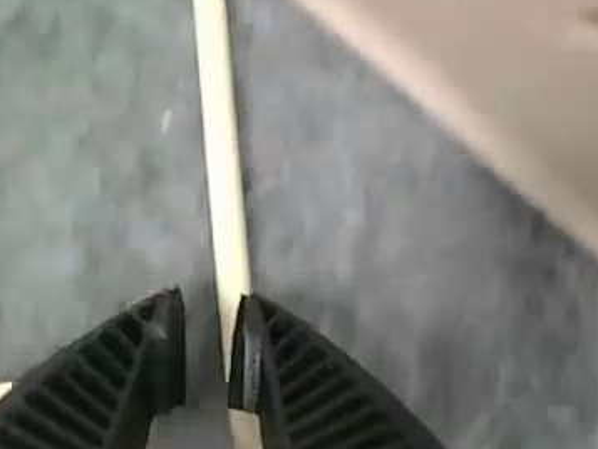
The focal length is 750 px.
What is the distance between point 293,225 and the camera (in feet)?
0.503

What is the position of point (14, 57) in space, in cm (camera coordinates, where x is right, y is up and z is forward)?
(-5.7, 3.3, 14.6)

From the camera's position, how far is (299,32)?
157 mm

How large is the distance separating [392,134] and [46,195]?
2.83 inches

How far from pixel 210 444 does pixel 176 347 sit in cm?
3.4

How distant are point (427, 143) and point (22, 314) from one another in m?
0.089

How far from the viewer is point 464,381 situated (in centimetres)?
15.9

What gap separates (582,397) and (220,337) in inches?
3.02

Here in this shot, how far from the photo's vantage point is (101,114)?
0.488 feet

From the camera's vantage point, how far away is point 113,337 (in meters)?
0.115

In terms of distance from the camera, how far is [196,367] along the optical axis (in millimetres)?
149

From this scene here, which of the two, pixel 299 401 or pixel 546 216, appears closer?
pixel 299 401

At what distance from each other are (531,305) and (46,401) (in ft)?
0.342

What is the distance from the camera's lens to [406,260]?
6.20 inches

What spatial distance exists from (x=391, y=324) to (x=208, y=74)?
0.062 m

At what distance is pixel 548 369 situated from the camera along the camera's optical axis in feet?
0.535

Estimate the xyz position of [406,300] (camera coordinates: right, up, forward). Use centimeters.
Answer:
(2.2, -1.5, 15.7)

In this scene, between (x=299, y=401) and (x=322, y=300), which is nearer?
(x=299, y=401)

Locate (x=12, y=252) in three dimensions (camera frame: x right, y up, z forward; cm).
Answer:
(-5.6, -0.5, 14.3)

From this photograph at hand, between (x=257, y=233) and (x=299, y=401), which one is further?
(x=257, y=233)

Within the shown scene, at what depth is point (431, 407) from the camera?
157 mm
